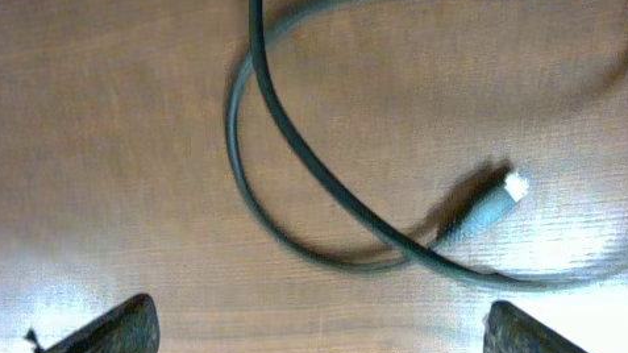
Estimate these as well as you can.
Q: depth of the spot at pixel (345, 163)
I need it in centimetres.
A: 20.3 cm
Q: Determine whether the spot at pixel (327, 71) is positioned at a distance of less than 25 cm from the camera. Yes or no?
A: Yes
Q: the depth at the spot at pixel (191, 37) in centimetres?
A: 19.8 cm
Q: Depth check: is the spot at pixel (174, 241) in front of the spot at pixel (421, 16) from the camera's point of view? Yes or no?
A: No
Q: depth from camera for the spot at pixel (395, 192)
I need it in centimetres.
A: 20.2 cm
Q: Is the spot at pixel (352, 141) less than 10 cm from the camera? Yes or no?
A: No
